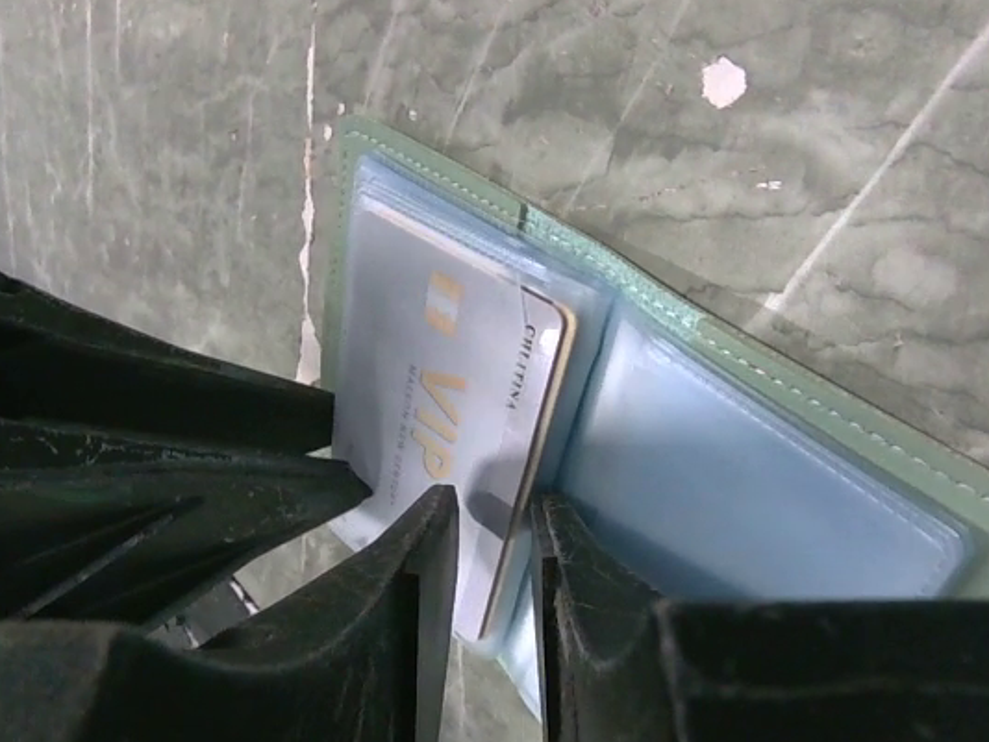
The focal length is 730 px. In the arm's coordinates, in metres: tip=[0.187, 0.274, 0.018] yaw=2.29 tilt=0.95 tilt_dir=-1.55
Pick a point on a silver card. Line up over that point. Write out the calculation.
Silver card: at (454, 352)
Going straight down, the gripper lands at: (508, 495)
Gap right in the image: about -0.012 m
Gap up in the image: about 0.029 m
Image right, in the arm's axes = (cos(yaw), sin(yaw)) = (cos(2.29), sin(2.29)) = (-0.659, 0.752)
Image up, in the arm's axes = (-sin(yaw), cos(yaw)) = (-0.752, -0.659)
Move = gap right * image right + gap up * image up = -0.012 * (-0.659, 0.752) + 0.029 * (-0.752, -0.659) = (-0.014, -0.028) m
Target = tip + move = (0.187, 0.274) + (-0.014, -0.028) = (0.173, 0.246) m
Length of the move = sqrt((-0.014)^2 + (-0.028)^2) = 0.031 m
Already lined up (within 0.02 m)? 0.031 >= 0.02, so no
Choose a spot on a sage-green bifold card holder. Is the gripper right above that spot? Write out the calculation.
Sage-green bifold card holder: at (506, 361)
Going straight down, the gripper lands at: (508, 495)
Gap right in the image: about 0.003 m
Gap up in the image: about 0.029 m
Image right, in the arm's axes = (cos(yaw), sin(yaw)) = (cos(2.29), sin(2.29)) = (-0.659, 0.752)
Image up, in the arm's axes = (-sin(yaw), cos(yaw)) = (-0.752, -0.659)
Move = gap right * image right + gap up * image up = 0.003 * (-0.659, 0.752) + 0.029 * (-0.752, -0.659) = (-0.024, -0.017) m
Target = tip + move = (0.187, 0.274) + (-0.024, -0.017) = (0.163, 0.257) m
Length of the move = sqrt((-0.024)^2 + (-0.017)^2) = 0.029 m
Lined up (within 0.02 m)? 0.029 >= 0.02, so no
